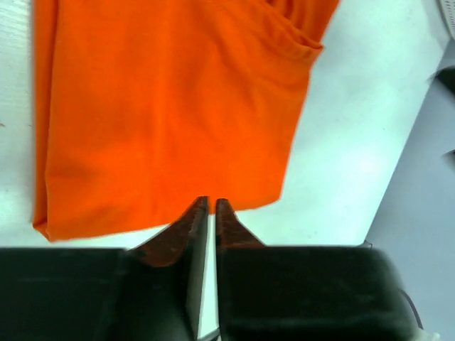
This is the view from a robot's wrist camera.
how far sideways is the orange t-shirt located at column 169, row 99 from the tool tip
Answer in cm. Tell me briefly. Around 3.0 cm to the left.
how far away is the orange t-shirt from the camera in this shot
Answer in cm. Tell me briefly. 18.6 cm from the camera.
